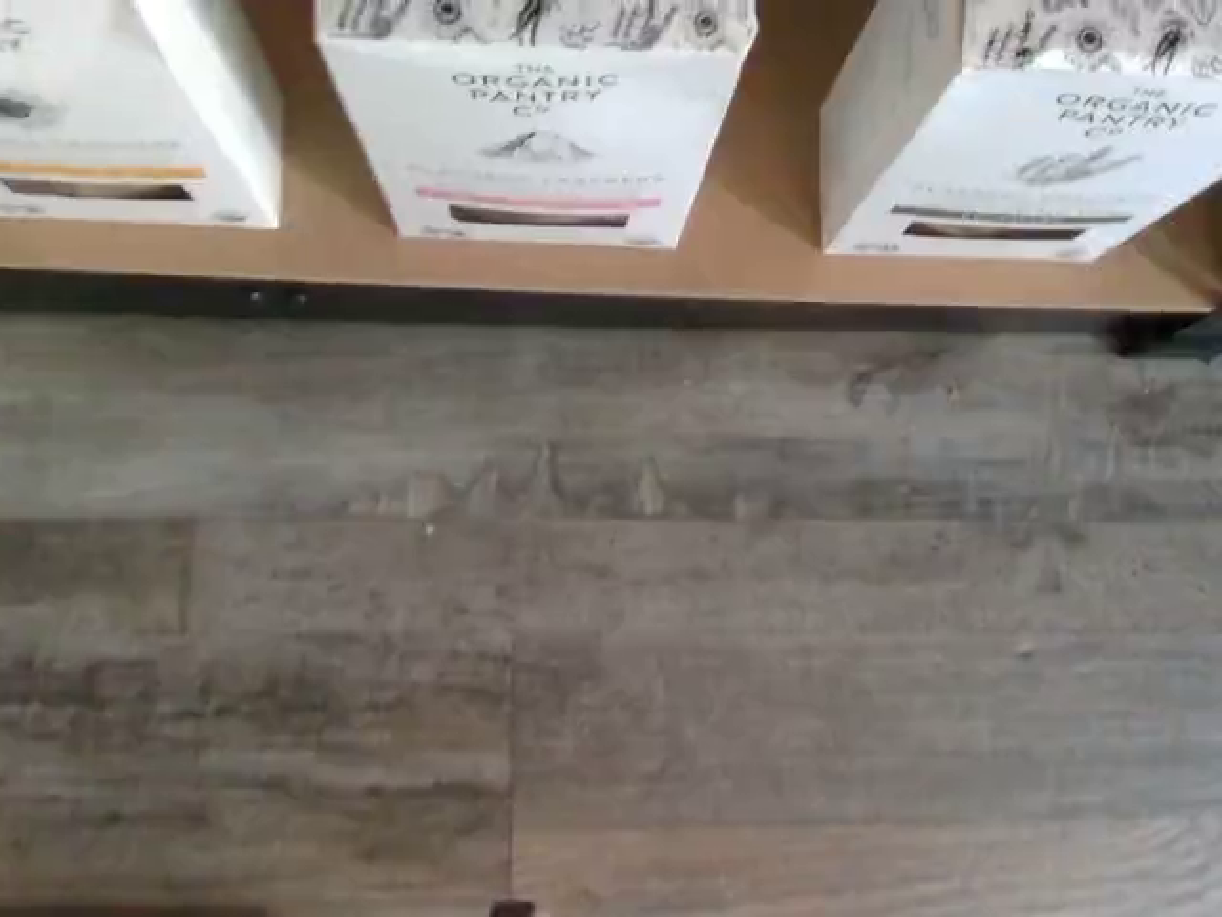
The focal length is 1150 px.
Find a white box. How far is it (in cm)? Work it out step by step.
Location: (516, 119)
Edge pixels: (354, 124), (720, 124)
Size in pixels = 720 − 354 = 366 px
Physical size ≈ 11.7 cm
Distance from the camera = focal length × physical size / size in pixels = 1150 × 11.7 / 366 = 36.8 cm
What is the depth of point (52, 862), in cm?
51.7
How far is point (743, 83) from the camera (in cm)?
50.9
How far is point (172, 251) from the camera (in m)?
0.485
